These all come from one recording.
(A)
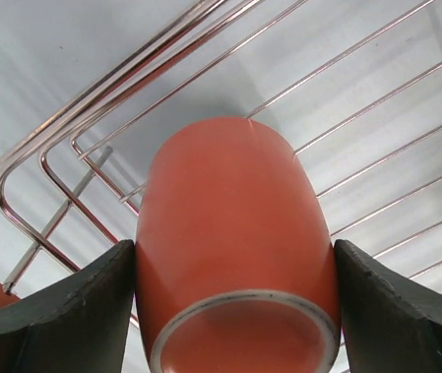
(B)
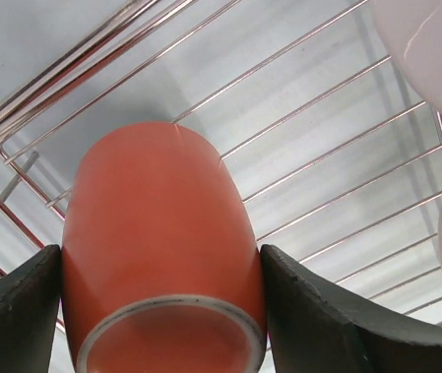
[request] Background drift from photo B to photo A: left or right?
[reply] Right.
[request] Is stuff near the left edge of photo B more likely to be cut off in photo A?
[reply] No.
